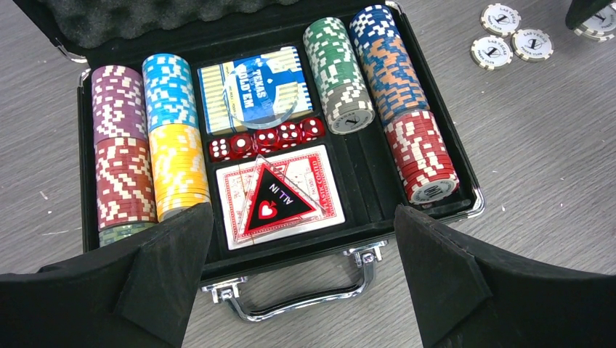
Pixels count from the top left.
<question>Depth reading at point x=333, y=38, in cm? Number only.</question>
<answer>26.1</answer>
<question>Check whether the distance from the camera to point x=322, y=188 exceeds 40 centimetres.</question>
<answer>no</answer>
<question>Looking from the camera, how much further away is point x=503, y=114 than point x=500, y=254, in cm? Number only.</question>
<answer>20.4</answer>
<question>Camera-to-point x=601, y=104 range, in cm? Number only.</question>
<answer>29.0</answer>
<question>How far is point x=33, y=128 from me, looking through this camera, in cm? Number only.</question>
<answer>29.7</answer>
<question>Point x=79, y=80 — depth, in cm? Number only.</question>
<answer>27.1</answer>
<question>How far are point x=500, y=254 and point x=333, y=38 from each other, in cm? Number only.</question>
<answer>22.4</answer>
